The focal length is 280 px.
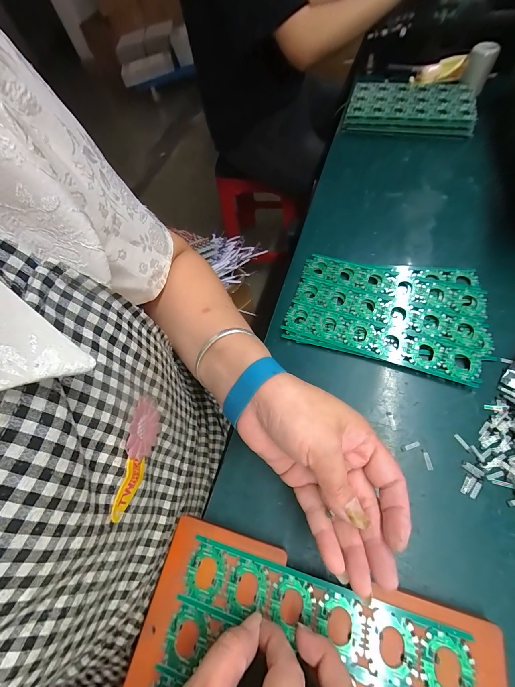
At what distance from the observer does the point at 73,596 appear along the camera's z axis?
14.8 cm

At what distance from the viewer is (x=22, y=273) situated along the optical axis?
5.31 inches

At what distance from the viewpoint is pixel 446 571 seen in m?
0.219

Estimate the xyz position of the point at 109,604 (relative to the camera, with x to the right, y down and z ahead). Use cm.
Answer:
(-9.3, 16.3, 17.7)

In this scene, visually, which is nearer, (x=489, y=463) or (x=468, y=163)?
(x=489, y=463)

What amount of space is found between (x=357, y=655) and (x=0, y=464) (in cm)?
24.6

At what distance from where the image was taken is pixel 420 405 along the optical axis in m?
0.279

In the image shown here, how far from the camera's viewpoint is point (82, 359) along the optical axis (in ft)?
0.416

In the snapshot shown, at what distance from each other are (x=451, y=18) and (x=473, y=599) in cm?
97.2

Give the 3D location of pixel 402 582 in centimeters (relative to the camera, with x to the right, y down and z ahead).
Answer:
(11.1, 18.3, 21.6)

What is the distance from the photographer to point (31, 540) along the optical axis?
118 mm

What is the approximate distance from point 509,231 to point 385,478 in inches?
15.85

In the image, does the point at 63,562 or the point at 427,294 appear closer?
the point at 63,562

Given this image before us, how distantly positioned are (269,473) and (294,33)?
927 millimetres

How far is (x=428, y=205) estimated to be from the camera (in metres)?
0.410

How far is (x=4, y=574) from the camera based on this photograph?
0.111 meters

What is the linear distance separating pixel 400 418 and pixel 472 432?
6.2 cm

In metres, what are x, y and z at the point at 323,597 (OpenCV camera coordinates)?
(0.048, 0.185, 0.206)

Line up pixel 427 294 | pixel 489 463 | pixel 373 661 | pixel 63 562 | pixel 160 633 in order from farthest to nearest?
1. pixel 427 294
2. pixel 489 463
3. pixel 160 633
4. pixel 373 661
5. pixel 63 562

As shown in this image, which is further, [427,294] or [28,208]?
[427,294]

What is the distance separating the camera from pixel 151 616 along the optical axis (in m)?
0.214

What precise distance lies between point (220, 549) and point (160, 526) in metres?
0.056

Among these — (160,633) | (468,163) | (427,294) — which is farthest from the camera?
(468,163)
